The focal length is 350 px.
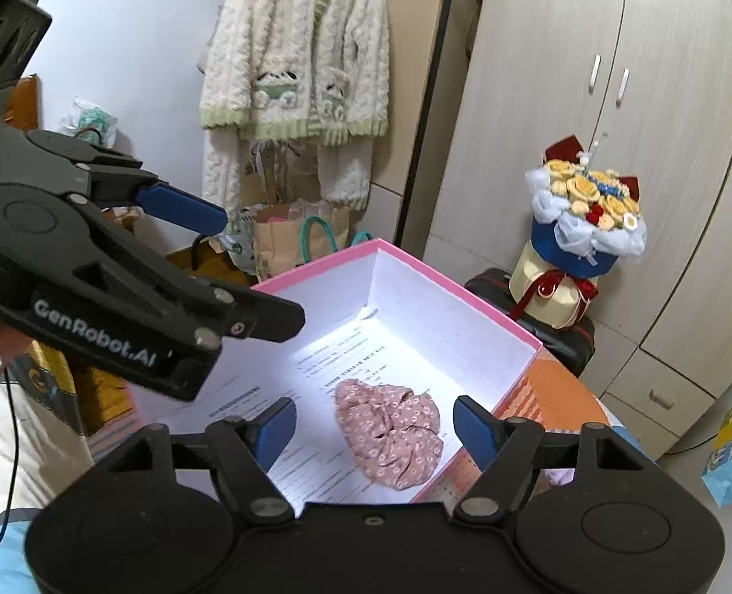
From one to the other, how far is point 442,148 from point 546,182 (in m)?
0.53

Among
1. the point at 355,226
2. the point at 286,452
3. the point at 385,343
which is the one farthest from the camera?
the point at 355,226

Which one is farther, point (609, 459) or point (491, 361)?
point (491, 361)

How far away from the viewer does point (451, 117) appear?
987mm

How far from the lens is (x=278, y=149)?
1422 mm

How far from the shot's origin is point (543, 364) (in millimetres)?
452

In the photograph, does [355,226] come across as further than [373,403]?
Yes

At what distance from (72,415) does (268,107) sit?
0.99 metres

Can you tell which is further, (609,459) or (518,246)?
(518,246)

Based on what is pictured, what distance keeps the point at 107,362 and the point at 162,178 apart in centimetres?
154.1

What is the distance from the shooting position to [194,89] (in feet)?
3.79

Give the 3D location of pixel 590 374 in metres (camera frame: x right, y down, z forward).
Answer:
(0.679, 0.223, 0.907)

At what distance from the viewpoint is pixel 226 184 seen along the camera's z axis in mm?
936

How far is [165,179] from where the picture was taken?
1.29 meters

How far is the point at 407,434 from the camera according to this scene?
11.28 inches

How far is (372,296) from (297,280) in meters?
0.13

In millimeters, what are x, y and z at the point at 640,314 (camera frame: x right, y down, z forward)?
(731, 32, 747)

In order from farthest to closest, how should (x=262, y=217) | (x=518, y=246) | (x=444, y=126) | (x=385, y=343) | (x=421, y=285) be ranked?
(x=262, y=217)
(x=444, y=126)
(x=518, y=246)
(x=385, y=343)
(x=421, y=285)

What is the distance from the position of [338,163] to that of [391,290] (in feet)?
2.92

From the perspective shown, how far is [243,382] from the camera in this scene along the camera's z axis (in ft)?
1.09

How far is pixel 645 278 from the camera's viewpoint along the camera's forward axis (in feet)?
2.33

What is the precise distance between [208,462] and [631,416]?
1.22 m

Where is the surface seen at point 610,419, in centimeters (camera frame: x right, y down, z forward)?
(33.4, 16.0, 38.4)
